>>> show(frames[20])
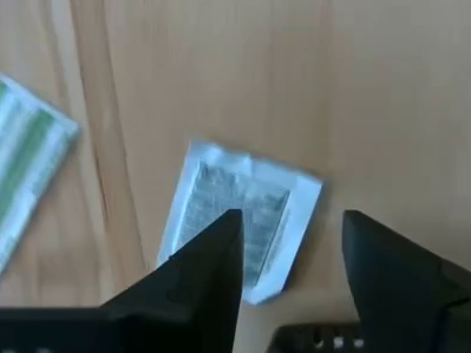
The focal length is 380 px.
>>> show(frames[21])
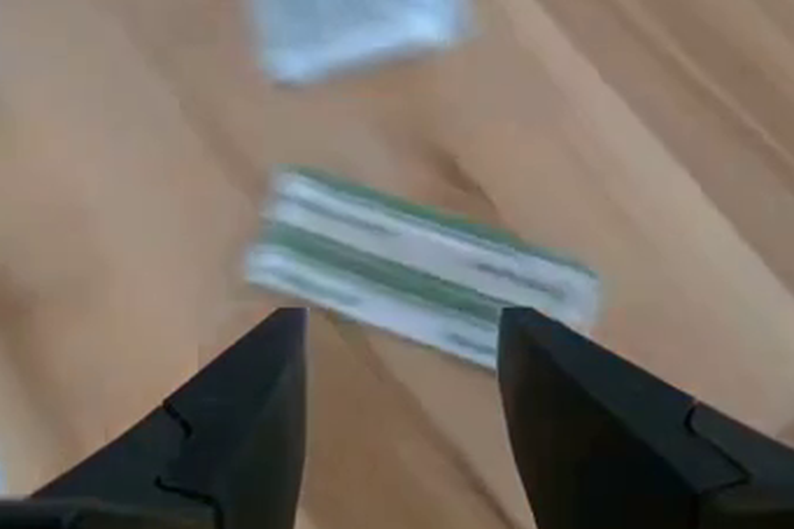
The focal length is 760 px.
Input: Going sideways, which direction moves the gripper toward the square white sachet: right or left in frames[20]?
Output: left
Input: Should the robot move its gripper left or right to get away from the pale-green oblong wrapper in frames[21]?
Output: left
